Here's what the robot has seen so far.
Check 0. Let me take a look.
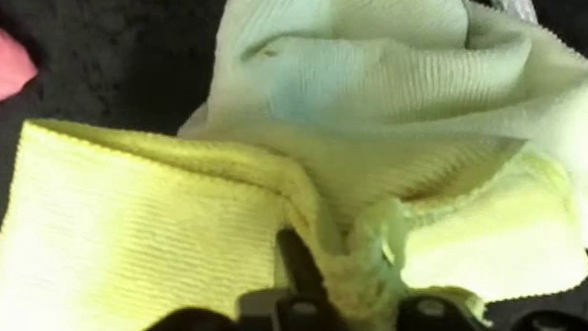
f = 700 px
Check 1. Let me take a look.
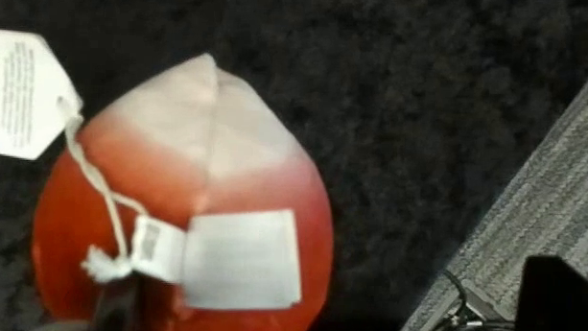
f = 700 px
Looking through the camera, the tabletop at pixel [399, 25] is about 230 mm away.
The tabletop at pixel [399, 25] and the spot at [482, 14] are 28 mm apart.
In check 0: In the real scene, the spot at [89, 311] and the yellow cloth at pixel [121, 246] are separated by 19 mm, point to point.
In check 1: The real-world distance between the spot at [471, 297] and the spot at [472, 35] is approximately 1203 mm.
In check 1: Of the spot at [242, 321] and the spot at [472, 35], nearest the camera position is the spot at [242, 321].
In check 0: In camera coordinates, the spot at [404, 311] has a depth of 132 mm.
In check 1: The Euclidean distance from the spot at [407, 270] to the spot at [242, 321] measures 112 mm.
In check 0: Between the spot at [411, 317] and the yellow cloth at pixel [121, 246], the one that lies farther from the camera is the yellow cloth at pixel [121, 246].
